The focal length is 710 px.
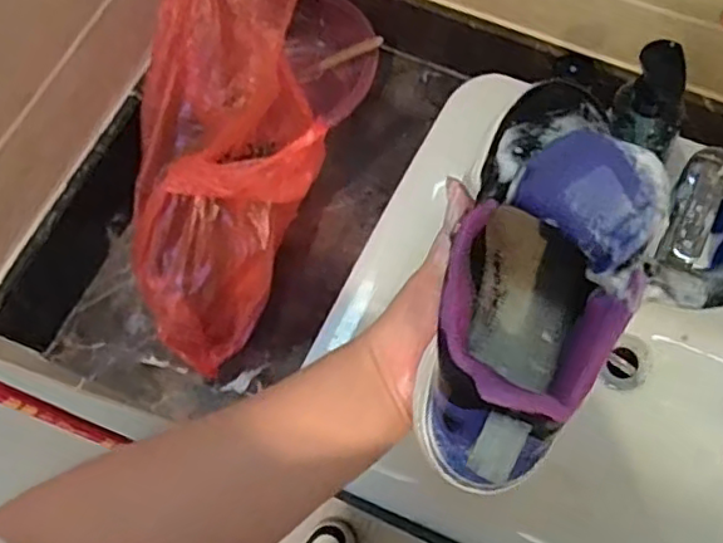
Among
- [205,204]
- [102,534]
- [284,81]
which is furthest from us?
[284,81]

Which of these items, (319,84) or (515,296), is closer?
(515,296)

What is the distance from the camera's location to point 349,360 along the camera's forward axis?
16.23 inches

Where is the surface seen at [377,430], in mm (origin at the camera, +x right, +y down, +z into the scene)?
(10, 86, 389)

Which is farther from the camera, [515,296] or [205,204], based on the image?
[205,204]

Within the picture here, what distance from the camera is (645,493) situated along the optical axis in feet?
2.32

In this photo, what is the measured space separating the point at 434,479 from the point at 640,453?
23.7cm

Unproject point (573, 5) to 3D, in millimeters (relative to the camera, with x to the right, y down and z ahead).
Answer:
(215, -269, 701)

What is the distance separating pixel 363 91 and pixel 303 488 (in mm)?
526

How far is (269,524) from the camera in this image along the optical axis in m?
0.37

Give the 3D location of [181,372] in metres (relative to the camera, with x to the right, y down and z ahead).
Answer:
(-0.189, 0.110, 0.813)

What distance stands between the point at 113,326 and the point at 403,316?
1.672 feet

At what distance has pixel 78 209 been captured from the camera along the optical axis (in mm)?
783

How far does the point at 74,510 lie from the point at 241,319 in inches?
15.32

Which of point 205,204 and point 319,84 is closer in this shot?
point 205,204

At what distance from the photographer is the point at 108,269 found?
850 mm

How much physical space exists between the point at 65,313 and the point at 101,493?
504mm

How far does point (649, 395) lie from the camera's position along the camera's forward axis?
716 mm

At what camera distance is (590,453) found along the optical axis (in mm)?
743

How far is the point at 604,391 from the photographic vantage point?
0.74m

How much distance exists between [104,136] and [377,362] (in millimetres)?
493

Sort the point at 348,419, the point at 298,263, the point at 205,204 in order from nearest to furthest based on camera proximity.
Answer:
the point at 348,419, the point at 205,204, the point at 298,263

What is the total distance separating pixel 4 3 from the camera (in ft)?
2.11
